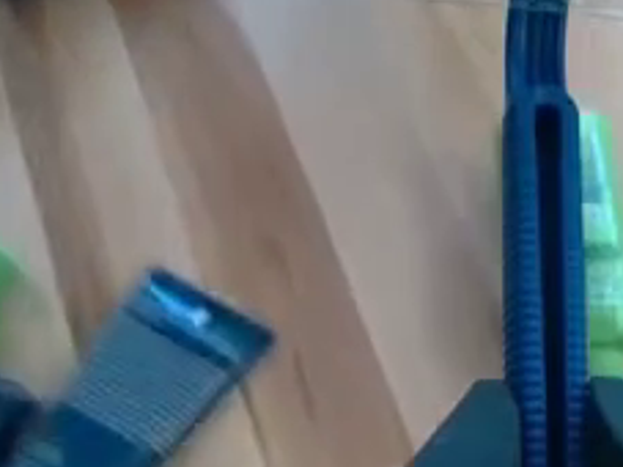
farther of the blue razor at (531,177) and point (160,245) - point (160,245)
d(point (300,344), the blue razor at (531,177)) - 0.19 m
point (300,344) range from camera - 0.29 m
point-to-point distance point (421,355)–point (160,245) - 0.09 m
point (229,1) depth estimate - 0.34 m
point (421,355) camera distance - 0.28 m
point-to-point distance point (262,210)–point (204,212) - 0.02 m
